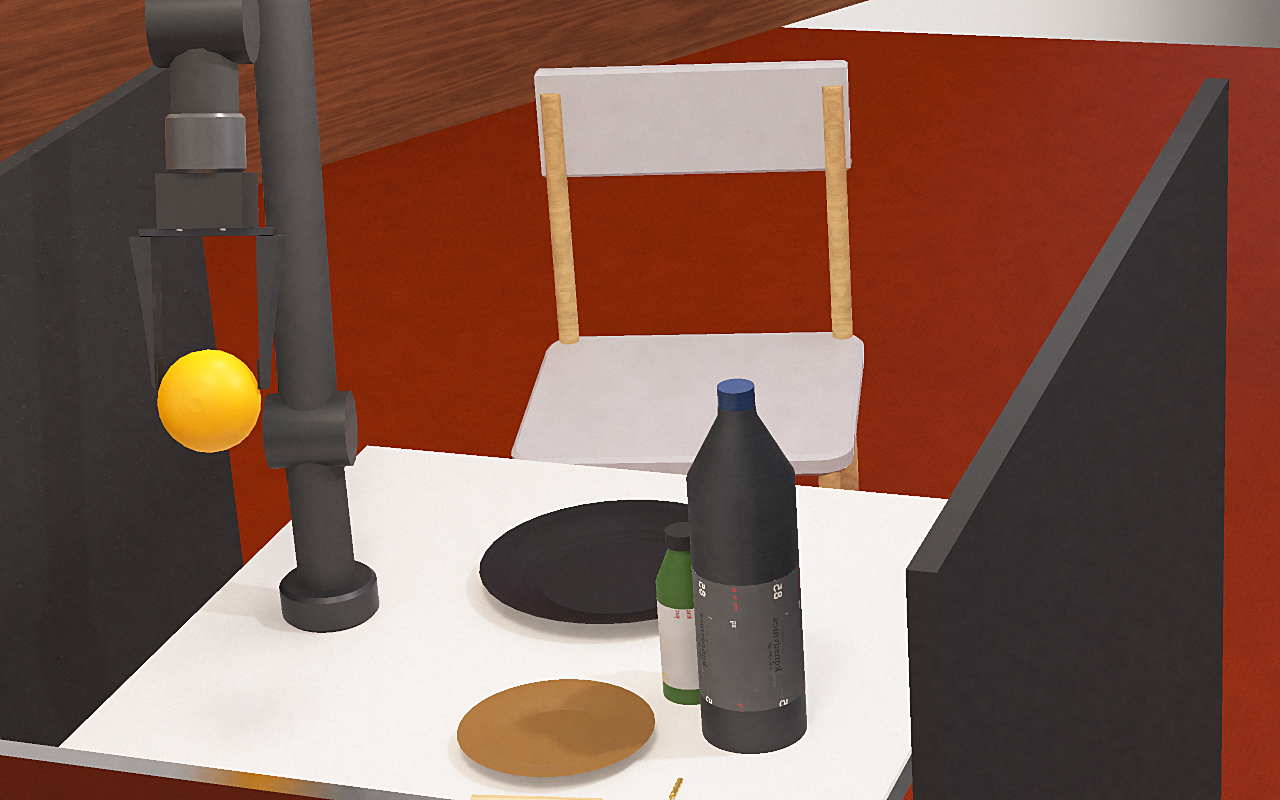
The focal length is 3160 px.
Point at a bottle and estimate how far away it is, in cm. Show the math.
Pixel: (746, 582)
Endpoints: (734, 379), (757, 753)
Span in pixels = sqrt((757 - 734)^2 + (753 - 379)^2) = 375 px
Real span ≈ 31.9 cm
Distance from the camera = focal length * real span / span in pixels = 3160 * 31.9 / 375 = 268.8 cm
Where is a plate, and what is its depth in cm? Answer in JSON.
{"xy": [584, 561], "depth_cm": 294.6}
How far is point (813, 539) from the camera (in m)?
2.97
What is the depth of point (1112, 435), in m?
2.42
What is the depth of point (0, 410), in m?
2.88
